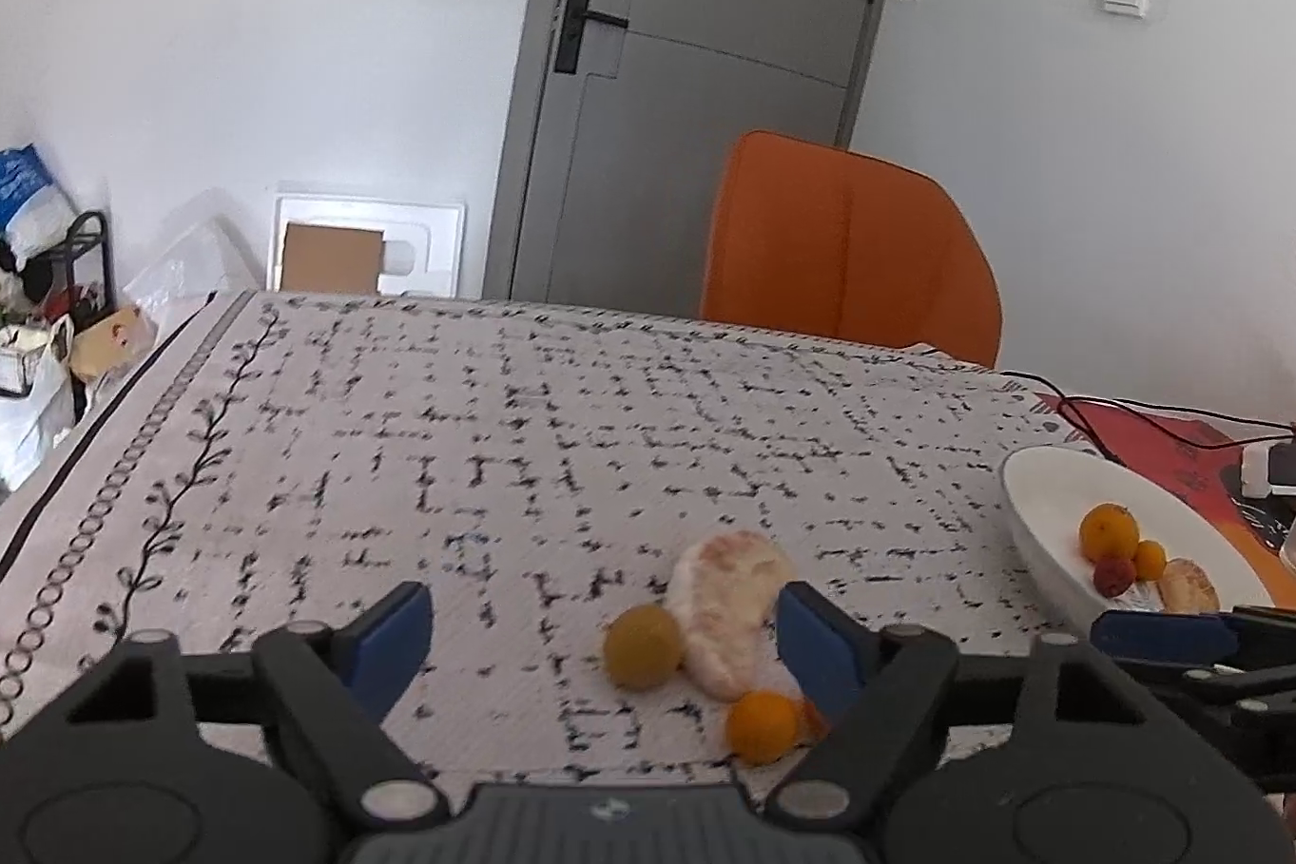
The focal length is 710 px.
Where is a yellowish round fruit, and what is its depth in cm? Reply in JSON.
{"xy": [642, 644], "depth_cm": 22.2}
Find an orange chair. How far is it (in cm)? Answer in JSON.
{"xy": [849, 248], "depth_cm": 86.7}
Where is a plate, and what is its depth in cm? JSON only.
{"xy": [1054, 481], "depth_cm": 37.2}
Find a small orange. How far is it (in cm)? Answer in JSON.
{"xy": [764, 725], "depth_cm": 20.2}
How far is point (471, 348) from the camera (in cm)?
44.1
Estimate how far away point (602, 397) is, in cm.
40.9
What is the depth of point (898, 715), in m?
0.07
